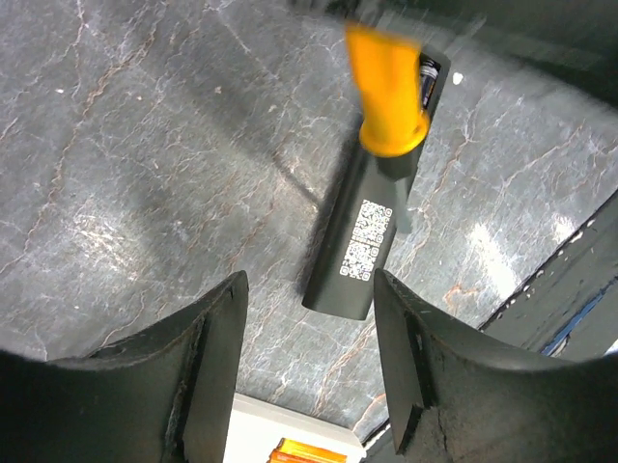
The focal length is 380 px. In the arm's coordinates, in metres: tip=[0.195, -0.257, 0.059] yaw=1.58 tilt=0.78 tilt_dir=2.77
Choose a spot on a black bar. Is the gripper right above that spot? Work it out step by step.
Black bar: pixel (333, 293)
Where the gripper would land: (275, 256)
Error right in the picture: about 0.028 m
Error up in the picture: about -0.020 m
Picture right, in the arm's axes = (cos(yaw), sin(yaw)) = (cos(1.58), sin(1.58)) = (-0.009, 1.000)
Picture up, in the arm's axes = (-sin(yaw), cos(yaw)) = (-1.000, -0.009)
Move = error right * picture right + error up * picture up = 0.028 * (-0.009, 1.000) + (-0.020) * (-1.000, -0.009) = (0.020, 0.028) m
New position = tip + move = (0.195, -0.257) + (0.020, 0.028) = (0.215, -0.229) m
Length of the move = sqrt(0.020^2 + 0.028^2) = 0.034 m
Lined up (within 0.02 m)? 0.034 >= 0.02, so no
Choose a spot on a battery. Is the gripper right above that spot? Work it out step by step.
Battery: pixel (430, 69)
Where the gripper would land: (275, 256)
Error right in the picture: about 0.083 m
Error up in the picture: about 0.096 m
Picture right, in the arm's axes = (cos(yaw), sin(yaw)) = (cos(1.58), sin(1.58)) = (-0.009, 1.000)
Picture up, in the arm's axes = (-sin(yaw), cos(yaw)) = (-1.000, -0.009)
Move = error right * picture right + error up * picture up = 0.083 * (-0.009, 1.000) + 0.096 * (-1.000, -0.009) = (-0.097, 0.082) m
New position = tip + move = (0.195, -0.257) + (-0.097, 0.082) = (0.098, -0.175) m
Length of the move = sqrt((-0.097)^2 + 0.082^2) = 0.127 m
Lined up (within 0.02 m)? 0.127 >= 0.02, so no
